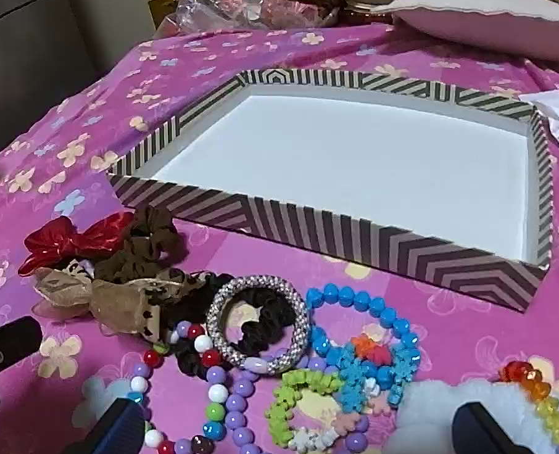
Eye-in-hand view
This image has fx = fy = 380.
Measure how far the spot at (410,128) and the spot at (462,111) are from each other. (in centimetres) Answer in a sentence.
The Euclidean distance from the spot at (410,128) to the spot at (462,111) measures 6.2 centimetres.
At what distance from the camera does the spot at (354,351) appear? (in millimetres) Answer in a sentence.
Relative to the camera, the spot at (354,351) sits at a depth of 162 millimetres.
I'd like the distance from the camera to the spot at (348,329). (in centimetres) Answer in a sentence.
The distance between the lens and the spot at (348,329) is 19.2 centimetres.
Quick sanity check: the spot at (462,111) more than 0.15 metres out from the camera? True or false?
True
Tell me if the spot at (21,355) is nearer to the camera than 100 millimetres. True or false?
False
